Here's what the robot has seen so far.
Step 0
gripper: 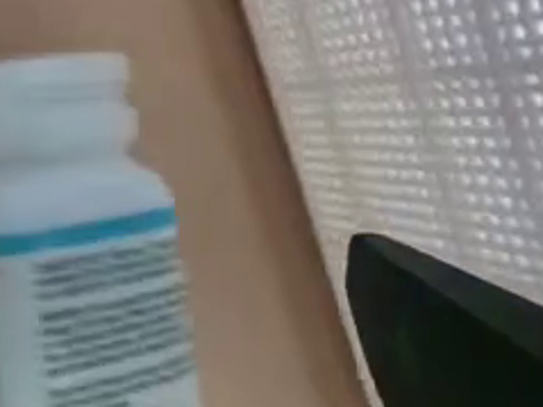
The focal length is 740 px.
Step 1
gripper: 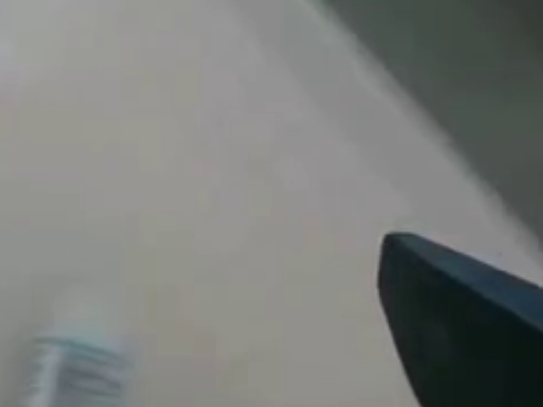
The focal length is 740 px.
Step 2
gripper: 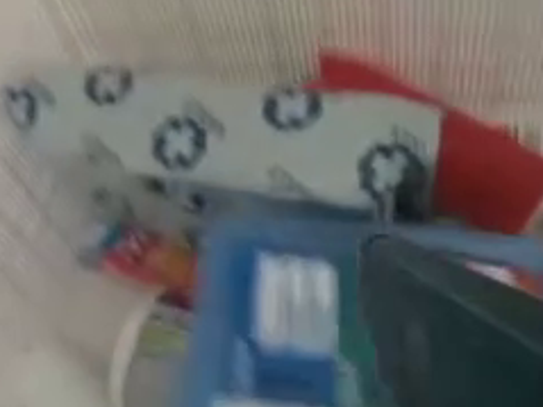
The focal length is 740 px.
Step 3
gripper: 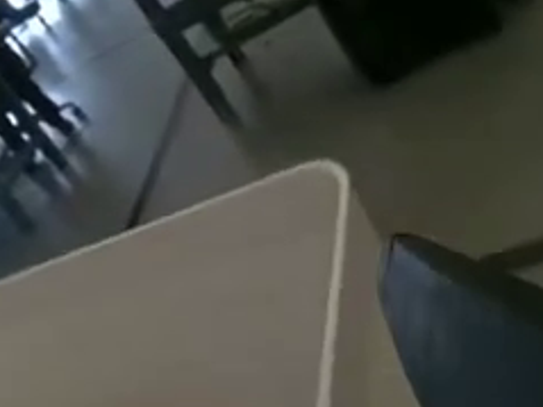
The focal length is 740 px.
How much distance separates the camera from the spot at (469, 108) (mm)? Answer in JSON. {"estimate_mm": 2597}
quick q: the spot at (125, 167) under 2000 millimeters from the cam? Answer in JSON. {"estimate": false}
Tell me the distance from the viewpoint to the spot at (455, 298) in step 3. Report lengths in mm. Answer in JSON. {"estimate_mm": 98}
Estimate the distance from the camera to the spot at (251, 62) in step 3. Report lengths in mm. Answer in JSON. {"estimate_mm": 3891}
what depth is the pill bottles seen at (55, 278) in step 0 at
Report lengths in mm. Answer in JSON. {"estimate_mm": 113}
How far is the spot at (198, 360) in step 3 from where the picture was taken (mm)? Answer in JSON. {"estimate_mm": 329}
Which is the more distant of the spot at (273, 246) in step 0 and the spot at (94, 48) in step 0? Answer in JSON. {"estimate": "spot at (273, 246) in step 0"}
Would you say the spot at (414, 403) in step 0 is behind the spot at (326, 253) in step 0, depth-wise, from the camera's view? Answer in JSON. {"estimate": false}
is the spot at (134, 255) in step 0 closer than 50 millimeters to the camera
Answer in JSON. {"estimate": false}
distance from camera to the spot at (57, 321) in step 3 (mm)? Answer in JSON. {"estimate_mm": 335}
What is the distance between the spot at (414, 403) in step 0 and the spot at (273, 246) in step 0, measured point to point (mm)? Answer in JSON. {"estimate_mm": 105}
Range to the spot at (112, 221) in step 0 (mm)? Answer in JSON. {"estimate_mm": 118}
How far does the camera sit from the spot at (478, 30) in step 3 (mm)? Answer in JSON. {"estimate_mm": 2876}
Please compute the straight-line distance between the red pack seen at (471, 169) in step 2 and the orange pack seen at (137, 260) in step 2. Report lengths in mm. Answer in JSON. {"estimate_mm": 170}
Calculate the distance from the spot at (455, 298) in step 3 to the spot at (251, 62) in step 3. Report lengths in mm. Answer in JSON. {"estimate_mm": 3867}
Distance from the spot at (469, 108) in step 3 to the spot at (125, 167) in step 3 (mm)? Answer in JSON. {"estimate_mm": 1755}
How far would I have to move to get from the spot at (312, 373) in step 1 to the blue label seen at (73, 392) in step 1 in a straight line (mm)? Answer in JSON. {"estimate_mm": 118}
